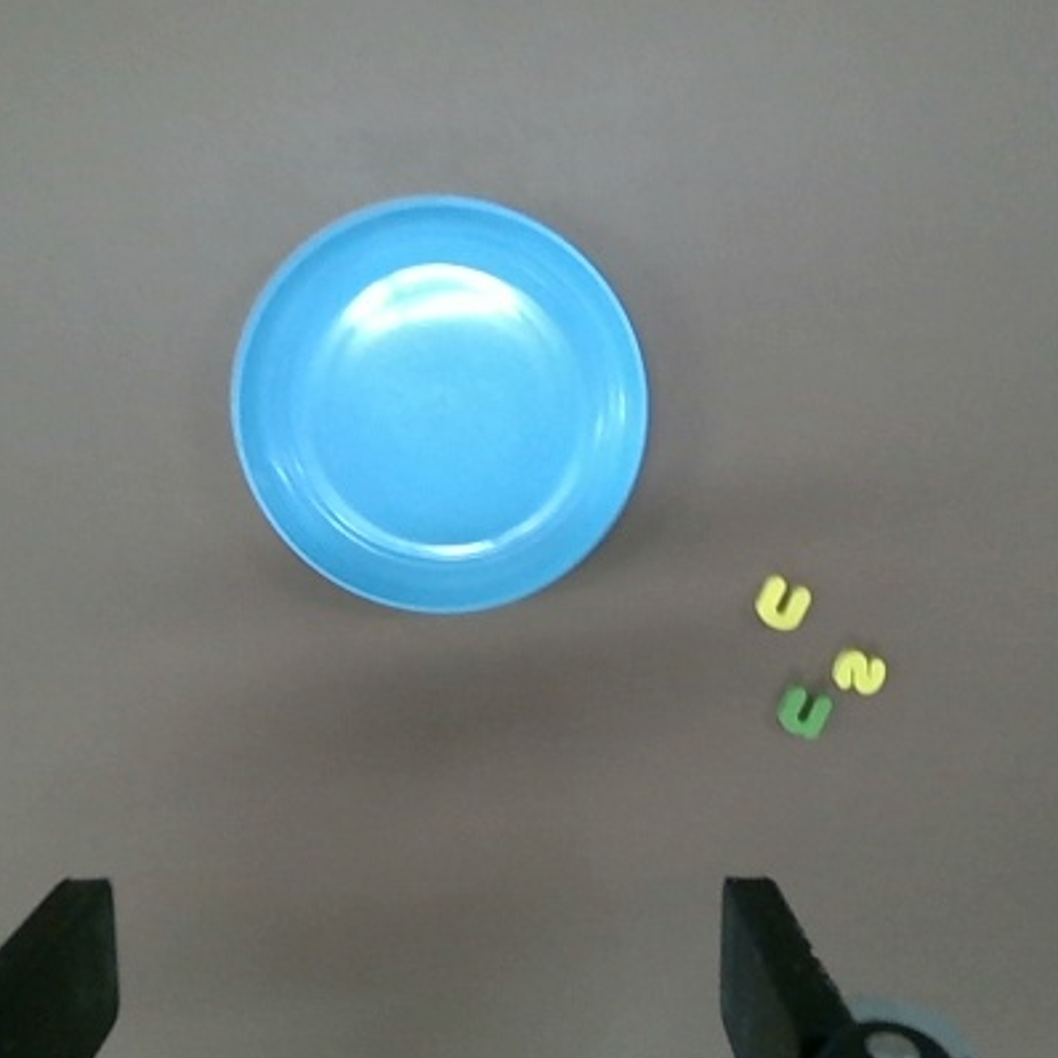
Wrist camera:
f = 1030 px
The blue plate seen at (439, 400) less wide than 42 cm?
yes

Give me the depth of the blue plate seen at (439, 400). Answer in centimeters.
51.1 cm

